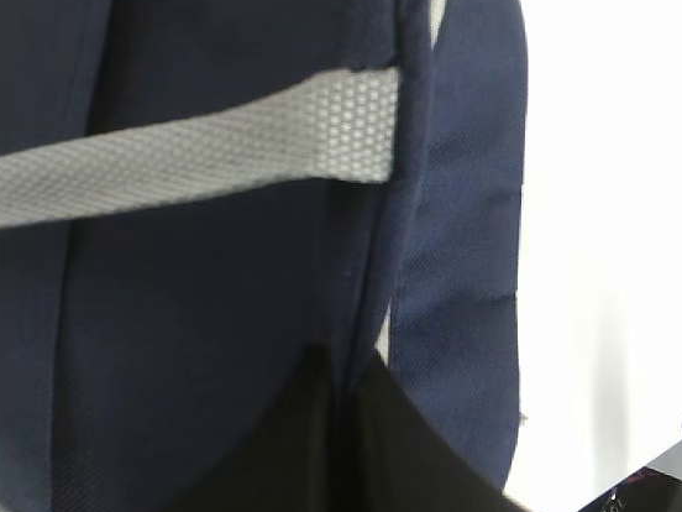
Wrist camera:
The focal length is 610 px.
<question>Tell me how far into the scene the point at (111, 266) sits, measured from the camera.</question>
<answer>141mm</answer>
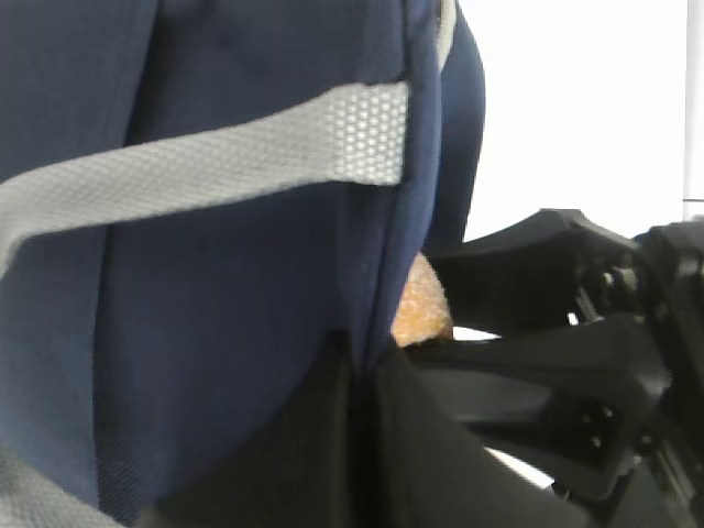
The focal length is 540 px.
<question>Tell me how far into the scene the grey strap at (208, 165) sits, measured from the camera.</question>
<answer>109mm</answer>
